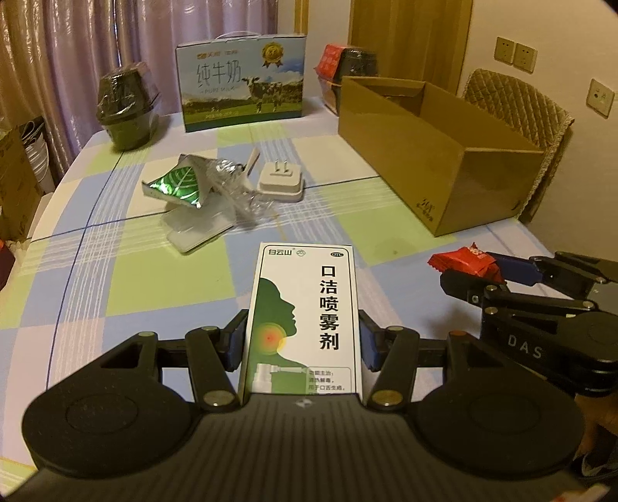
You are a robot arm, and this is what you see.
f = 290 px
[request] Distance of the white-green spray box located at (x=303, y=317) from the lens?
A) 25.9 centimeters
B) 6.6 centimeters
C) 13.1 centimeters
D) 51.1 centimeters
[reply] C) 13.1 centimeters
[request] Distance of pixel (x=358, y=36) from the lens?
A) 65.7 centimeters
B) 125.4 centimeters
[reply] A) 65.7 centimeters
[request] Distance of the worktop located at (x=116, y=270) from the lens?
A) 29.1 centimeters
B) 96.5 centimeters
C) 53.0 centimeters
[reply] A) 29.1 centimeters
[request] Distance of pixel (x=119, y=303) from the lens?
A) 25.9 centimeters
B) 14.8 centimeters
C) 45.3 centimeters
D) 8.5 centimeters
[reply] A) 25.9 centimeters
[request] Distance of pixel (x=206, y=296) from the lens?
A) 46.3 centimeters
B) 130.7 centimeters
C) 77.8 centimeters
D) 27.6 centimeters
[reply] D) 27.6 centimeters
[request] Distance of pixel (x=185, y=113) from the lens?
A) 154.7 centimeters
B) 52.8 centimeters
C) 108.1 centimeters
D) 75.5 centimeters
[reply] B) 52.8 centimeters
